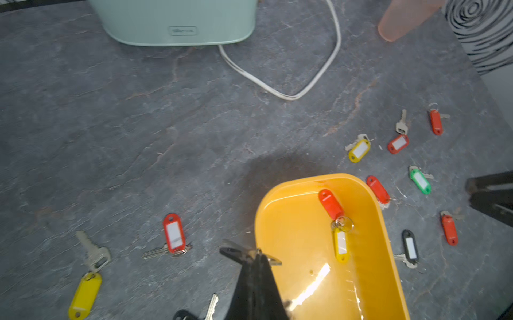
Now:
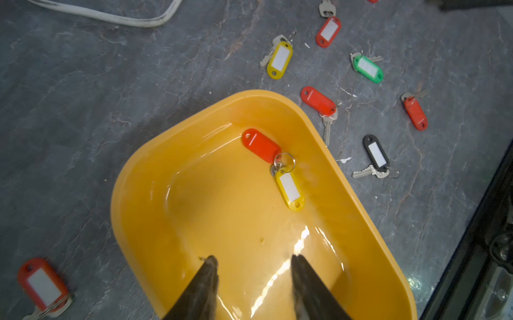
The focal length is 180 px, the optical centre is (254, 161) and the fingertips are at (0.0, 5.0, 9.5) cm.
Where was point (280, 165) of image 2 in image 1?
[339, 224]
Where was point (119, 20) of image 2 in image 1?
[269, 89]
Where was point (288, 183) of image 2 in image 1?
[341, 239]
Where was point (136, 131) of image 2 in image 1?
[256, 160]
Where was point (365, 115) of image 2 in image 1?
[409, 214]
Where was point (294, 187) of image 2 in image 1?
[344, 245]
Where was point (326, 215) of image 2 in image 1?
[362, 275]
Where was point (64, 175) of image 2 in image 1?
[207, 170]
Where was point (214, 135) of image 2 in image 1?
[304, 185]
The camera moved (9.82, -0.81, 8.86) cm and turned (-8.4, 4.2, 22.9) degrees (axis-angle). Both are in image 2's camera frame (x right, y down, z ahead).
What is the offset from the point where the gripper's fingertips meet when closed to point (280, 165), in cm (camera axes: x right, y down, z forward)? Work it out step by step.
Same point in image 1: (339, 224)
Lens distortion: small
Corrected for the turn = (339, 224) rotated by (8.4, -4.2, -22.9) degrees = (333, 162)
Disparity in x = 333 - 280 = 53 px
Pixels from centre = 333 - 254 = 79 px
Depth = (focal length * move right - pixels from centre * move ahead) / disparity = (180 * 9.82 - 79 * 8.86) / 53 = (1767.6 - 699.94) / 53 = 1067.66 / 53 = 20.1 cm
Right of the camera = (x - centre x) * depth / focal length = (280 - 254) * 20.1 / 180 = 2.9 cm
Down from the camera = (y - centre y) * depth / focal length = (165 - 161) * 20.1 / 180 = 0.4 cm
Offset = (right, down, depth) - fingertips = (2.9, 0.4, 20.1) - (0.0, 5.0, 9.5) = (2.9, -4.6, 10.6) cm
Between the fingers? no
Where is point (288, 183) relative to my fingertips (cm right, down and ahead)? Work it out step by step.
Same point in image 1: (341, 239)
Lens distortion: small
Corrected for the turn = (341, 239) rotated by (8.4, -4.2, -22.9) degrees = (339, 174)
Disparity in x = 339 - 288 = 51 px
Pixels from centre = 339 - 254 = 85 px
Depth = (focal length * move right - pixels from centre * move ahead) / disparity = (180 * 9.82 - 85 * 8.86) / 51 = (1767.6 - 753.1) / 51 = 1014.5 / 51 = 19.9 cm
Right of the camera = (x - centre x) * depth / focal length = (288 - 254) * 19.9 / 180 = 3.8 cm
Down from the camera = (y - centre y) * depth / focal length = (183 - 161) * 19.9 / 180 = 2.4 cm
Offset = (right, down, depth) - fingertips = (3.8, 2.4, 19.9) - (0.0, 5.0, 9.5) = (3.8, -2.6, 10.4) cm
Between the fingers? no
